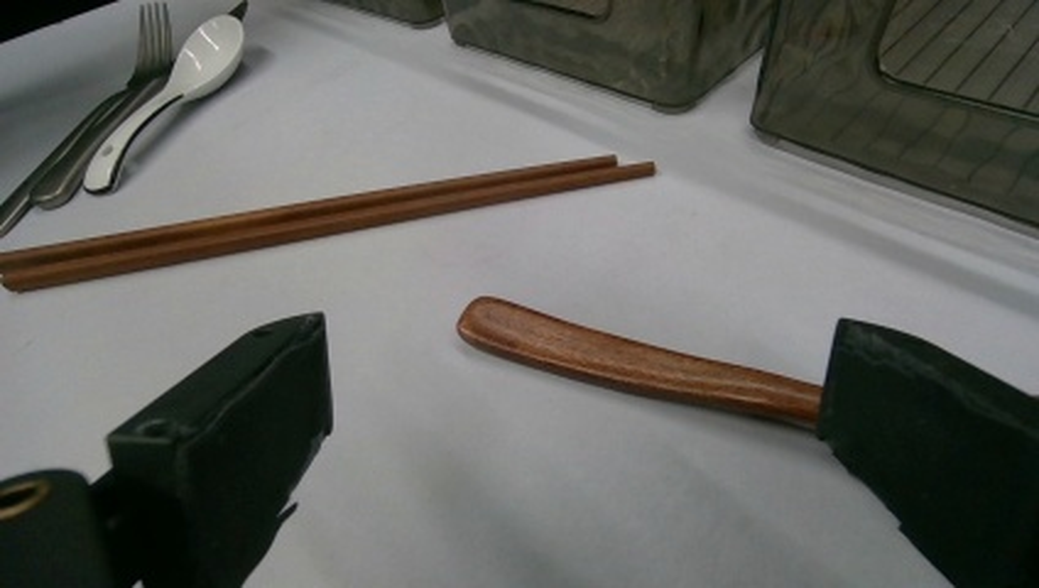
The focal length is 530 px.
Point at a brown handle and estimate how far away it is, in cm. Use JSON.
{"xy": [535, 339], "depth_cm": 14.7}
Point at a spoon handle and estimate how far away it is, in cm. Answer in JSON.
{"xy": [106, 165], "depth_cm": 24.5}
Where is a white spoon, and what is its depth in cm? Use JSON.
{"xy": [211, 55], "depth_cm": 30.2}
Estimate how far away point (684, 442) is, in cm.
12.7
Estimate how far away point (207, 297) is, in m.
0.188
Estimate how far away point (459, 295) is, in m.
0.170
